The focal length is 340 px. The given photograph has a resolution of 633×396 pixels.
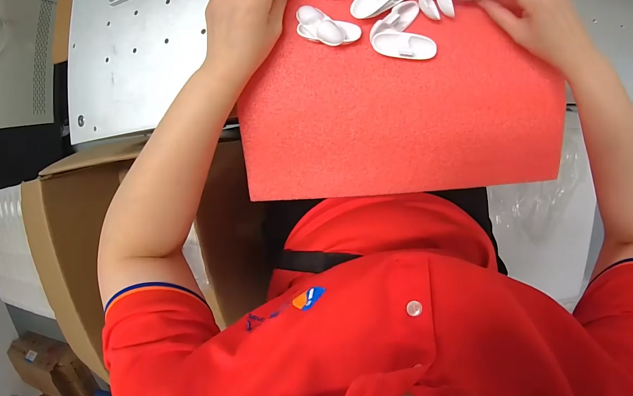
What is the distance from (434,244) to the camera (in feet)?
1.208

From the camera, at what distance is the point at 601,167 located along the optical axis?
0.237 metres

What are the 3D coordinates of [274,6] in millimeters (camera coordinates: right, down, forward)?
(-43, -174, 274)

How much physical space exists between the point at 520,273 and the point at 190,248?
0.615 metres

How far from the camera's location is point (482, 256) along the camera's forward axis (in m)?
0.363

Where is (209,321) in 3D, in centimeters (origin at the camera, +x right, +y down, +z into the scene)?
(-9.5, 10.6, 27.1)

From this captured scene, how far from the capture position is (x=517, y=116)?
291 mm

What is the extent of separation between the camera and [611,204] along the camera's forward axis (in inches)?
9.19

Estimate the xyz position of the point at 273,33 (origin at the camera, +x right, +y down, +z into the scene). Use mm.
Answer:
(-43, -150, 284)

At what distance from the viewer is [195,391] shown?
0.590 feet

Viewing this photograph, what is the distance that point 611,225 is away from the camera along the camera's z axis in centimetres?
24.2

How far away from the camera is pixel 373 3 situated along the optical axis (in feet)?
0.882

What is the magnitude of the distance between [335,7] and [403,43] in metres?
0.076

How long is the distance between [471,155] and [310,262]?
22.0 cm

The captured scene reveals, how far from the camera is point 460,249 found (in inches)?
14.28

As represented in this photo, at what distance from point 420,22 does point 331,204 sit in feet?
0.837
